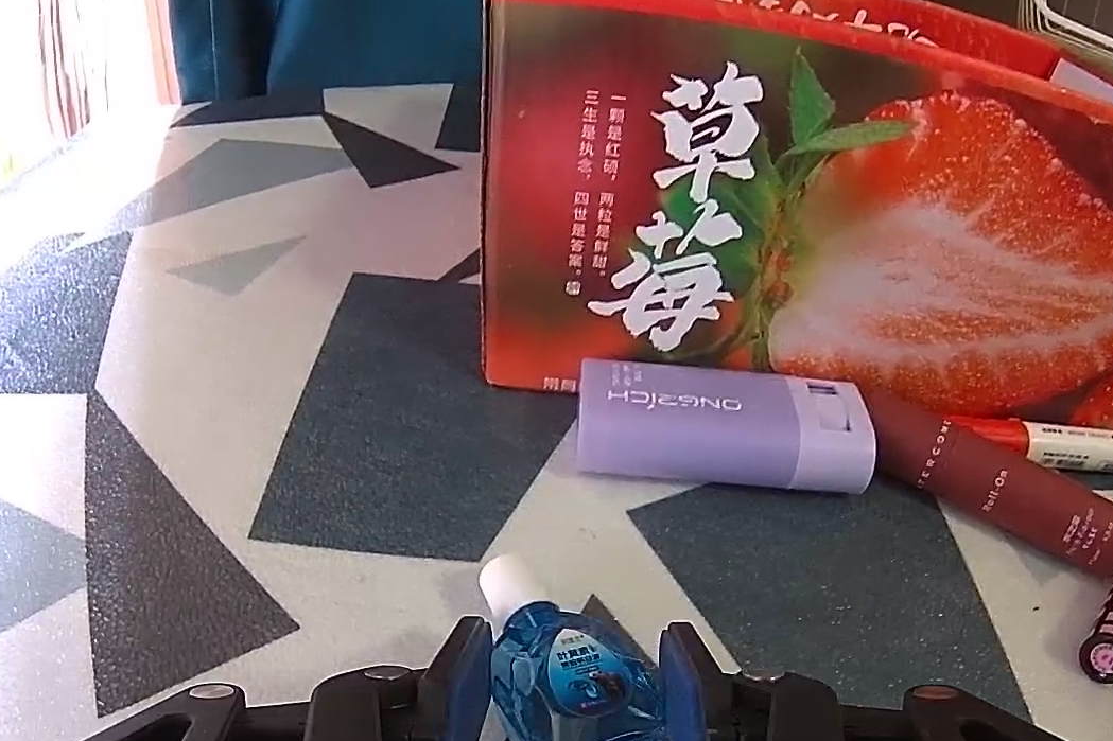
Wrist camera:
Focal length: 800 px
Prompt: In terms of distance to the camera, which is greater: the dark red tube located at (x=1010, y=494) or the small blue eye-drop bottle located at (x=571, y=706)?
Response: The dark red tube

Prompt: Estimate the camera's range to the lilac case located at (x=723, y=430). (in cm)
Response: Around 22.2 cm

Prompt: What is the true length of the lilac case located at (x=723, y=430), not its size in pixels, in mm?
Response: Around 87 mm

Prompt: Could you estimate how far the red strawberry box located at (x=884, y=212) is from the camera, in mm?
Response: Around 213 mm

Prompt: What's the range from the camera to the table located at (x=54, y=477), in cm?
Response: Around 21.0 cm

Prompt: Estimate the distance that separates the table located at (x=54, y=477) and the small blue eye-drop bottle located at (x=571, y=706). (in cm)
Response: Around 18.1 cm

